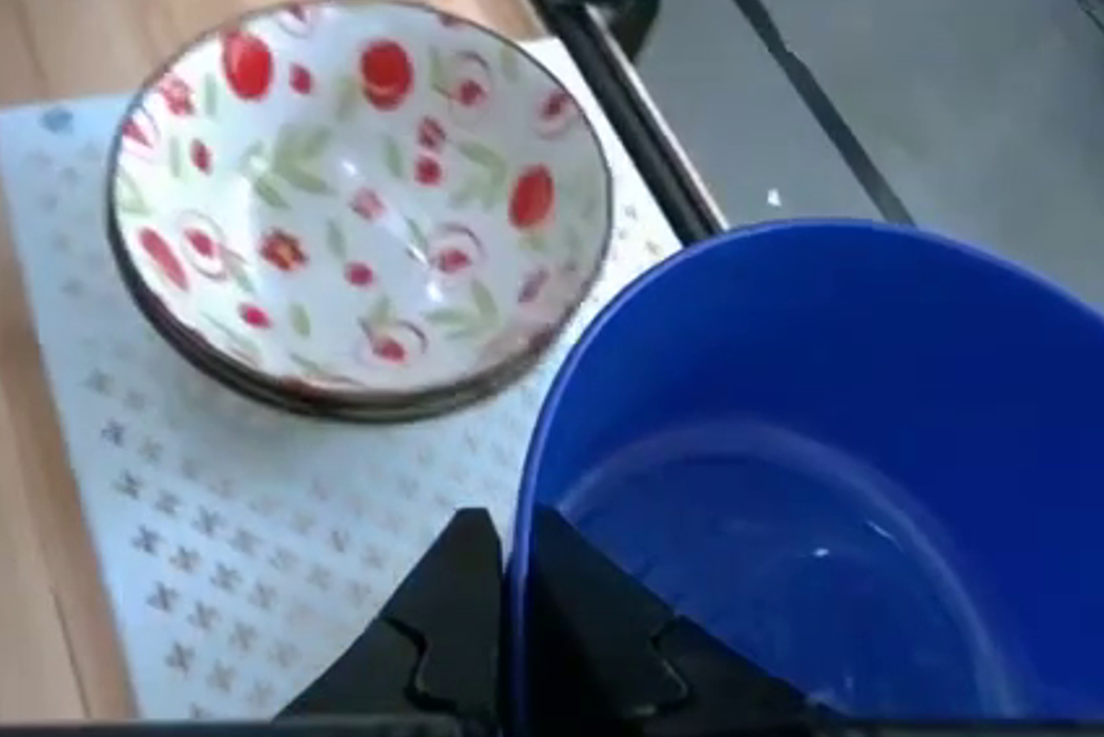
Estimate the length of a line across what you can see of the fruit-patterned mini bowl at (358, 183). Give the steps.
True size ≈ 12.0 cm
Edges: (110, 203), (610, 203)
Size in pixels = 610 - 110 = 500 px
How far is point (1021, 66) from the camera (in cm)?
214.3
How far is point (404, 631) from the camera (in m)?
0.07
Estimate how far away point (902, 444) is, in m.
0.14
